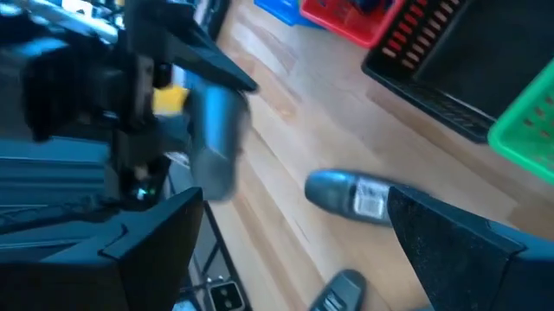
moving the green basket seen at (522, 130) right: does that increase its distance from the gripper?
Yes
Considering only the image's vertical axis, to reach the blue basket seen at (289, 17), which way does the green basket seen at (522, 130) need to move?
Up
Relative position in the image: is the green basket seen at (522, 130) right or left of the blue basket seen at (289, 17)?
Right
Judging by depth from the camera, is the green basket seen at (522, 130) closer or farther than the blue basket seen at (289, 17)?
Closer
